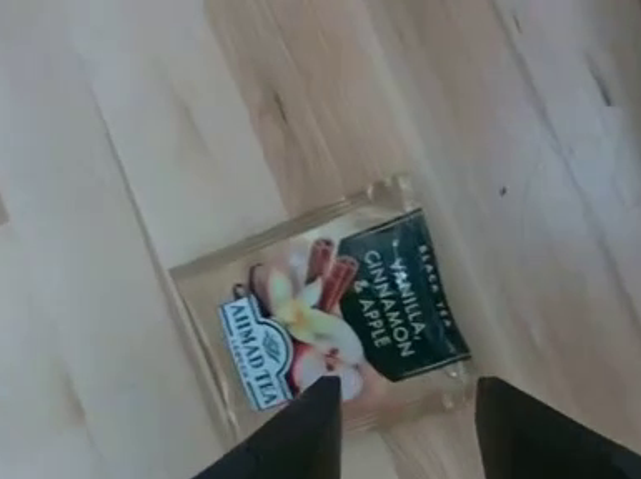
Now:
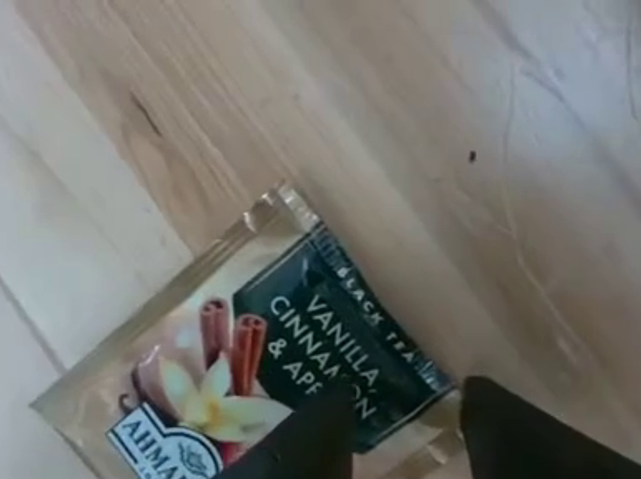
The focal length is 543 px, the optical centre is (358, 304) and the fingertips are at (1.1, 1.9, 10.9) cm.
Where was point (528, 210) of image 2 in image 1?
[532, 237]
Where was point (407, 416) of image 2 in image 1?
[433, 365]
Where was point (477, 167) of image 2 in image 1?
[504, 199]
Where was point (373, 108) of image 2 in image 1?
[443, 142]
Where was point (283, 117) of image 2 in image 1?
[380, 136]
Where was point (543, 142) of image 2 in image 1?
[551, 193]
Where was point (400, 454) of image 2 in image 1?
[421, 392]
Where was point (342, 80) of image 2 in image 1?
[427, 119]
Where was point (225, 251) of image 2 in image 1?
[345, 208]
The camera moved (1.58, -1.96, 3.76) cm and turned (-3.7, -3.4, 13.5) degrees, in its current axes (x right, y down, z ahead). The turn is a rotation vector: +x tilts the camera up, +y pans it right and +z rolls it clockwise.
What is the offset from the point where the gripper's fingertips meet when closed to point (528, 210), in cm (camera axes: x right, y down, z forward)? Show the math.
Same point in image 1: (532, 237)
Lens distortion: small
Corrected for the turn = (532, 237) rotated by (3.7, 3.4, -13.5) degrees = (545, 156)
Disparity in y = 156 − 210 = -54 px
Pixels from centre = 156 − 304 = -148 px
Depth = (focal length × move down − pixels from centre × move ahead) / disparity = (543 × (-1.96) − (-148) × 3.76) / (-54) = (-1064.28 − (-556.48)) / (-54) = -507.8 / (-54) = 9.4 cm
Right of the camera = (x − centre x) × depth / focal length = (528 − 358) × 9.4 / 543 = 2.9 cm
Down from the camera = (y − centre y) × depth / focal length = (210 − 304) × 9.4 / 543 = -1.6 cm
Offset = (right, down, depth) − fingertips = (2.9, -1.6, 9.4) − (1.1, 1.9, 10.9) = (1.8, -3.5, -1.5) cm
Between the fingers? no
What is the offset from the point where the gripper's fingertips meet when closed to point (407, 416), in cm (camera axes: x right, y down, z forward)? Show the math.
Same point in image 1: (433, 365)
Lens distortion: small
Corrected for the turn = (433, 365) rotated by (3.7, 3.4, -13.5) degrees = (474, 307)
Disparity in y = 307 − 416 = -109 px
Pixels from centre = 307 − 304 = 3 px
Depth = (focal length × move down − pixels from centre × move ahead) / disparity = (543 × (-1.96) − 3 × 3.76) / (-109) = (-1064.28 − 11.28) / (-109) = -1075.56 / (-109) = 9.9 cm
Right of the camera = (x − centre x) × depth / focal length = (407 − 358) × 9.9 / 543 = 0.9 cm
Down from the camera = (y − centre y) × depth / focal length = (416 − 304) × 9.9 / 543 = 2.0 cm
Offset = (right, down, depth) − fingertips = (0.9, 2.0, 9.9) − (1.1, 1.9, 10.9) = (-0.2, 0.1, -1.0) cm
Between the fingers? yes
